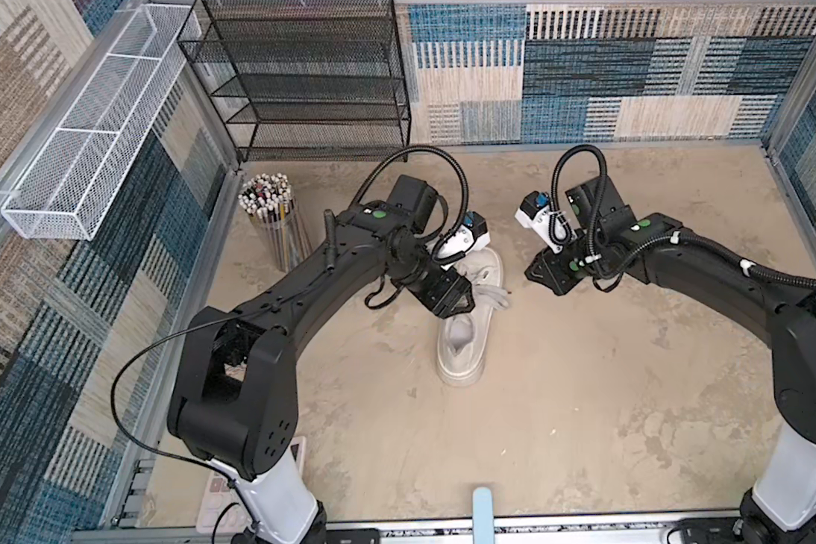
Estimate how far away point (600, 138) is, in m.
1.263
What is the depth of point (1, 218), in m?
0.632
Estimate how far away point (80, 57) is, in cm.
80.8
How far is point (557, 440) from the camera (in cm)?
85.1
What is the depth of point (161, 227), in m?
1.003
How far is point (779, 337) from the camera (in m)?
0.494
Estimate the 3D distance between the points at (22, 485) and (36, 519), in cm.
5.9
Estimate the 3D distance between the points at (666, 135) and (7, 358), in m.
1.192
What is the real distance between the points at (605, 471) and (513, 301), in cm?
30.0
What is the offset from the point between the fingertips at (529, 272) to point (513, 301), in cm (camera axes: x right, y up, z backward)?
-2.2, -6.1, -7.7
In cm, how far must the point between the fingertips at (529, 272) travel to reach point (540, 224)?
10.8
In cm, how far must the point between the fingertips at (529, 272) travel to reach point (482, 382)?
19.1
